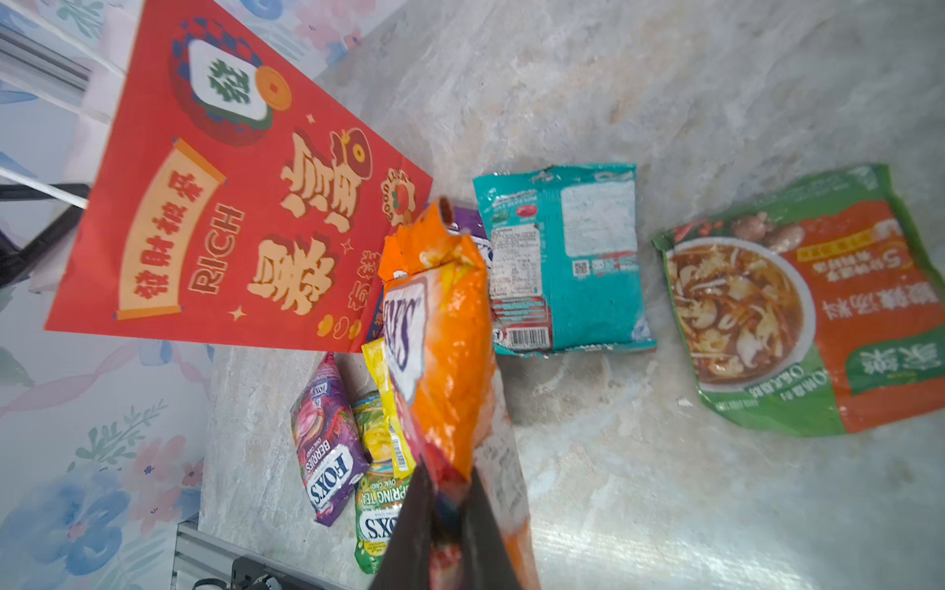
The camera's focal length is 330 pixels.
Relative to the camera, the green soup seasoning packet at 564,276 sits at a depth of 10.5in.
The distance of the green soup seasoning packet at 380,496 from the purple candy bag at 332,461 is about 2.8in.
